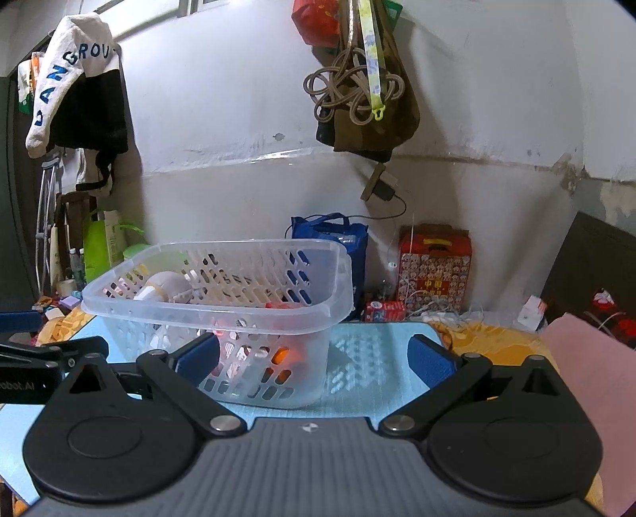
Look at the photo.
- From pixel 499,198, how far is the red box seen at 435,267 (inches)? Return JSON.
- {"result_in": 13.6}
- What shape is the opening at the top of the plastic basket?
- Rectangular with rounded corners
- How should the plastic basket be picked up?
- Grip it firmly by the rim and keep it level so the things inside don't spill out.
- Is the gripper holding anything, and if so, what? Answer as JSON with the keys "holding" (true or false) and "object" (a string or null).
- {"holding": false, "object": null}
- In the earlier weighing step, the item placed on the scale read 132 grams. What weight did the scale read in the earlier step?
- 132 grams
